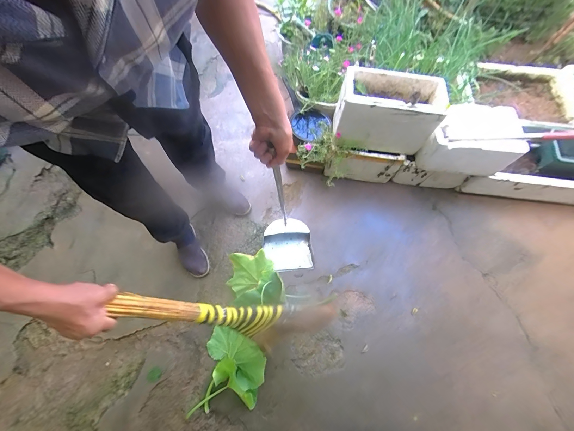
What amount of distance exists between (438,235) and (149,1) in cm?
126.4

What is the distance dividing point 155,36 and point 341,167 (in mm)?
938

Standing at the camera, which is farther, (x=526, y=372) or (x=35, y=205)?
(x=35, y=205)

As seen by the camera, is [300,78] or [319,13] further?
[319,13]

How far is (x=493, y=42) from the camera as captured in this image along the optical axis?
3.974ft

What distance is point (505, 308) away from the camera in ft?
3.497

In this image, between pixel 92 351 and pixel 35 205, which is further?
pixel 35 205

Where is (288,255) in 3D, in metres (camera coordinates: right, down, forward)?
(0.007, 0.180, 1.130)

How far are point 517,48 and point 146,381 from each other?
7.536ft

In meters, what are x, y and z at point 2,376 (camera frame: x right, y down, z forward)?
(-1.062, 0.603, 0.934)

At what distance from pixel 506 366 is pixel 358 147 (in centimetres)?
106.7

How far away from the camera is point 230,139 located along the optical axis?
1377mm

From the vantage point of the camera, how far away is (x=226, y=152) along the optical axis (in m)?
1.338

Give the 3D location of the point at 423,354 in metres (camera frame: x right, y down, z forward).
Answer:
(0.542, 0.553, 0.989)

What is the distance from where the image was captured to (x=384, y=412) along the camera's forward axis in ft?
2.989

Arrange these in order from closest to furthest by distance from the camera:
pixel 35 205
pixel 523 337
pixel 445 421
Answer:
pixel 445 421 < pixel 523 337 < pixel 35 205

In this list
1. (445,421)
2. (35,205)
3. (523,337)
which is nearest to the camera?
(445,421)

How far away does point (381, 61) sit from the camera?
108.8 cm

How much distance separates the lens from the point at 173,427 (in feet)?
2.916

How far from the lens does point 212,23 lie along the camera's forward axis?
38.8cm

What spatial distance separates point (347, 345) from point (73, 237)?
1.257m

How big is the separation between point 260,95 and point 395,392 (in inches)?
43.67

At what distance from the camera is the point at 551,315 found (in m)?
1.044
